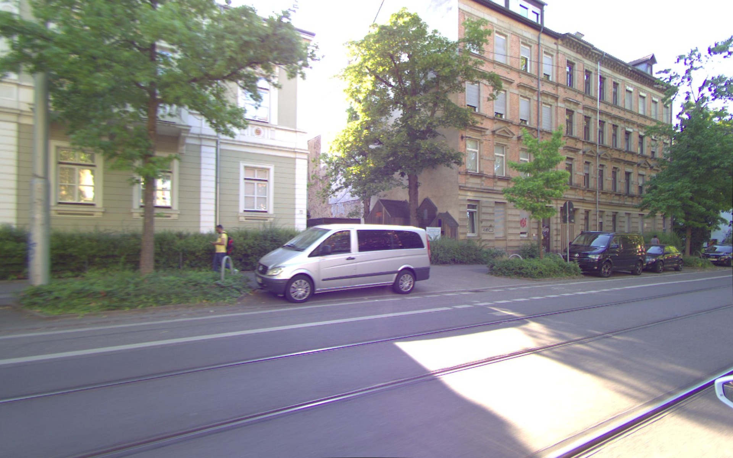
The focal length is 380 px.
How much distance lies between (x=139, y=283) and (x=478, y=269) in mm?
12291

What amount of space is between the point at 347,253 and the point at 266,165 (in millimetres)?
7710

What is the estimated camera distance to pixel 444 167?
2208cm

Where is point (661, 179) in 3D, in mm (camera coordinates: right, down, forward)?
(18861, -3260, 24255)

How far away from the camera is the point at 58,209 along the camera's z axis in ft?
39.4

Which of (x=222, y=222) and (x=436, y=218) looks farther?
(x=436, y=218)

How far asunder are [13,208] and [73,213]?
1454mm

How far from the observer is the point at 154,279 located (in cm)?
841

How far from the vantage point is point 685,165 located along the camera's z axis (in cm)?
2306

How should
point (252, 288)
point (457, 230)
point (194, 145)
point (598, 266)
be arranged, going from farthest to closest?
point (457, 230) > point (598, 266) > point (194, 145) > point (252, 288)

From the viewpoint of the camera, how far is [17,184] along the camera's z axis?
37.6ft

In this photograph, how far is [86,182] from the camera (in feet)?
41.4

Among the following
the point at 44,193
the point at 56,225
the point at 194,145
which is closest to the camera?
the point at 44,193

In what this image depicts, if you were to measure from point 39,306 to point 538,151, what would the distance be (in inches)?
653

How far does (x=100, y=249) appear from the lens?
11.4 metres

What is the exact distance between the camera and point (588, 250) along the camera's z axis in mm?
16659

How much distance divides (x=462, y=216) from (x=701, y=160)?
16290mm

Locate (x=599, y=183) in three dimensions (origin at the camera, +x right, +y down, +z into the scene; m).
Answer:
(18.29, -3.68, 29.84)

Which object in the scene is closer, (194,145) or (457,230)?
(194,145)

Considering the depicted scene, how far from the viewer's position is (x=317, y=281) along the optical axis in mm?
9484

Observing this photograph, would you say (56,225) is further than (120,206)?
No

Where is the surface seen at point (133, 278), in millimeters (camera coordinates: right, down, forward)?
(-5238, 993, 8338)

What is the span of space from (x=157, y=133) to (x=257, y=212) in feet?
14.5
